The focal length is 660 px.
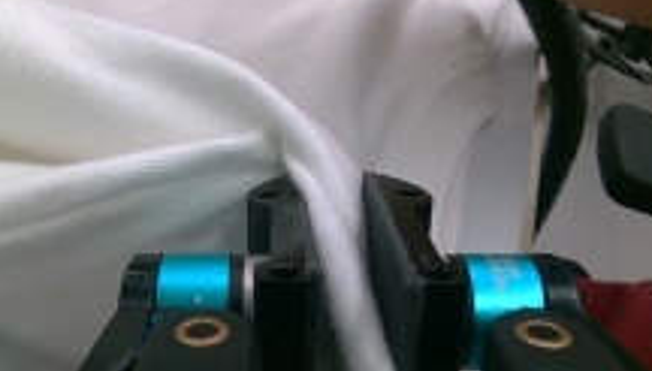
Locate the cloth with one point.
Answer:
(13,91)

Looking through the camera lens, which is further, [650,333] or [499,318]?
[650,333]

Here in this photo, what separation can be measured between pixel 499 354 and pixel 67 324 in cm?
12.4

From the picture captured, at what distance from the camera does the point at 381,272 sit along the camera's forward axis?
98 millimetres

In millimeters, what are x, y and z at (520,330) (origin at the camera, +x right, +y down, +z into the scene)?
(22, 17, 76)

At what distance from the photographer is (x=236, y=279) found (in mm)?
88

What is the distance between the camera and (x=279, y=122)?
0.427ft

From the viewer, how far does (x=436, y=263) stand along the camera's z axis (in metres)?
0.085

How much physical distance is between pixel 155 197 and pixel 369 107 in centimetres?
13.9

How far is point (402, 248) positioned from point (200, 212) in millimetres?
61

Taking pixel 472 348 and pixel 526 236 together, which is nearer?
pixel 472 348

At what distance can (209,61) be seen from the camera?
5.43 inches

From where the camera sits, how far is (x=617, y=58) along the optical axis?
1.492 meters

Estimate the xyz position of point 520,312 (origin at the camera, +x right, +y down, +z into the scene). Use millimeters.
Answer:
(23, 15, 80)

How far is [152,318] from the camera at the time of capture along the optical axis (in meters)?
0.085

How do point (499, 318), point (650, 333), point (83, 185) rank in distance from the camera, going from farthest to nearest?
point (650, 333) > point (83, 185) > point (499, 318)

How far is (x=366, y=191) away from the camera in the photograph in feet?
0.395

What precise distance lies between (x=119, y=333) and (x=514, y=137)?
0.217 meters
